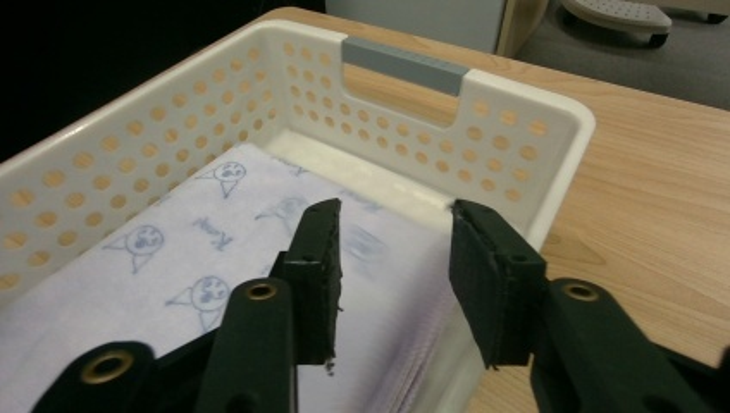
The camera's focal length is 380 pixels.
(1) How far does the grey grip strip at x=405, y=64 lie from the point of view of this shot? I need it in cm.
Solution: approx. 20.2cm
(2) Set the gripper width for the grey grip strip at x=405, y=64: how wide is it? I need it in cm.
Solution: approx. 1.6cm
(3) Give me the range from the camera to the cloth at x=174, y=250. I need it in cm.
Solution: approx. 19.2cm
